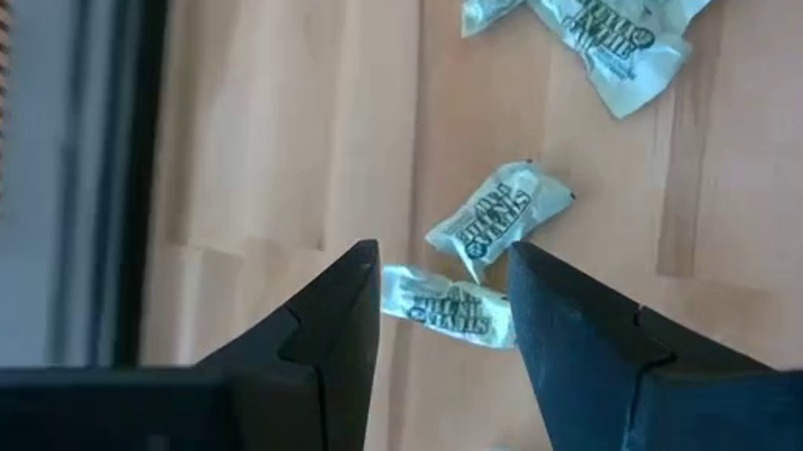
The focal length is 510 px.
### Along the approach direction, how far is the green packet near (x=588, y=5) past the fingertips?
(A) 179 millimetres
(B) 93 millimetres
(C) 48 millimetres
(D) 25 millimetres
B

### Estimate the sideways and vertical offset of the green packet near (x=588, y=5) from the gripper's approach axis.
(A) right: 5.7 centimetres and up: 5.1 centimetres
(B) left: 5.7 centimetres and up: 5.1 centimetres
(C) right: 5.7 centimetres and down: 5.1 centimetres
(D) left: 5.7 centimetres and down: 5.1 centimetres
A

